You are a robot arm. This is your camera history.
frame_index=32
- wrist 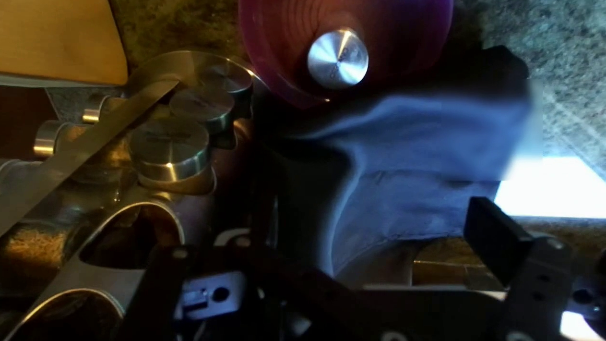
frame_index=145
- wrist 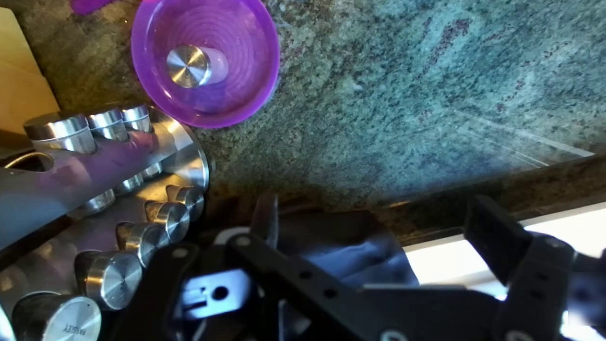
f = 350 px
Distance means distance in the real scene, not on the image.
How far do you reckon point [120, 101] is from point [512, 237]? 48.6 cm
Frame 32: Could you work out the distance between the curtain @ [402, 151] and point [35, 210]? 28.4 cm
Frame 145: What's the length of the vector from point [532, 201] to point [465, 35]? 24.6 cm
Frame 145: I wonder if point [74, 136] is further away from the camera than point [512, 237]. yes
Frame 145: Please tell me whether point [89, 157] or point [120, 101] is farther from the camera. point [120, 101]
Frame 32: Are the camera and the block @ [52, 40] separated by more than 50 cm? no
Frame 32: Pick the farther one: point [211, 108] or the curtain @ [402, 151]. the curtain @ [402, 151]
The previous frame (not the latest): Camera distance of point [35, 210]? 20.2 cm
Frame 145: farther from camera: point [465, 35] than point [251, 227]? yes
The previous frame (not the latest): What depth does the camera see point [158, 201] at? 19.1 cm
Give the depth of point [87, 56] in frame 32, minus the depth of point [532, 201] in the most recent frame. -18.3 cm
